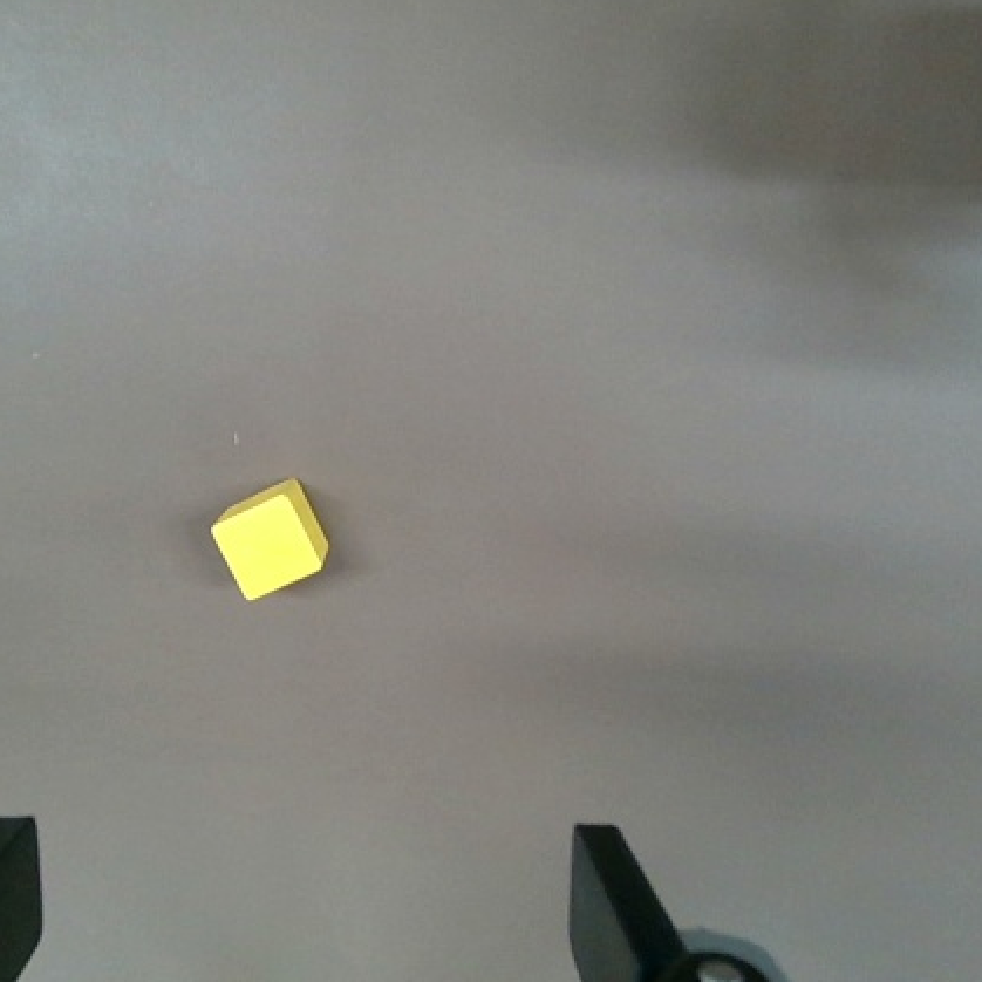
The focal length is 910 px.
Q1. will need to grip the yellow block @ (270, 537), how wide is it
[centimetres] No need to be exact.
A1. Approx. 6 centimetres

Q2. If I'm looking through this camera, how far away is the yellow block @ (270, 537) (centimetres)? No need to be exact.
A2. Approx. 52 centimetres

